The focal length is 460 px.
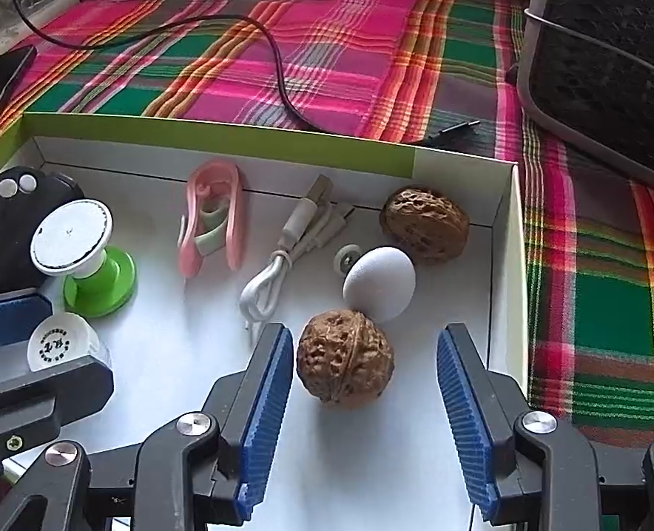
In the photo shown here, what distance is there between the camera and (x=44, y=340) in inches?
5.17

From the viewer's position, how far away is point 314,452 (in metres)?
0.129

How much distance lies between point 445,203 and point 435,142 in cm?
7.0

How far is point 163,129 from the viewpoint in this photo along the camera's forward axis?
0.176m

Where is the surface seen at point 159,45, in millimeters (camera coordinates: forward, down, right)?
(297, -161, -129)

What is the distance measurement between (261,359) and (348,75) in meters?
0.202

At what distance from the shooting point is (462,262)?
16.4cm

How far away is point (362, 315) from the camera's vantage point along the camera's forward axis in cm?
13.5

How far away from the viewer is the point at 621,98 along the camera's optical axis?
0.165m

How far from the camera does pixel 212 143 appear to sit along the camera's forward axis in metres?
0.175

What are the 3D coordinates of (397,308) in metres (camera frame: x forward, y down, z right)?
(0.145, 0.014, 0.023)

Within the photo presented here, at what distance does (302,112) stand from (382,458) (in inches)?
6.84

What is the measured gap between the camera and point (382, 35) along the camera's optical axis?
28.7 cm

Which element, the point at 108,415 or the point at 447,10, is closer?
the point at 108,415

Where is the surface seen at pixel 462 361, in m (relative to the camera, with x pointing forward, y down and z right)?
(0.098, 0.022, 0.030)

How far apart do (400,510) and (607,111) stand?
0.188m

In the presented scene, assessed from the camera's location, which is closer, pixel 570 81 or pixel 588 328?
pixel 588 328

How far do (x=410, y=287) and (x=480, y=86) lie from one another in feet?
0.530

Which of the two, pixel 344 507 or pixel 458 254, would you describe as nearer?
pixel 344 507

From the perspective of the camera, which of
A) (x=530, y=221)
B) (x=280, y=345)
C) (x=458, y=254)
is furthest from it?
(x=530, y=221)

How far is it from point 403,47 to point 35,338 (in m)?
0.269

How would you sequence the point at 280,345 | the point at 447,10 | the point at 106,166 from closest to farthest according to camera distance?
the point at 280,345 < the point at 106,166 < the point at 447,10

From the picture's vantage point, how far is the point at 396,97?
0.237 metres
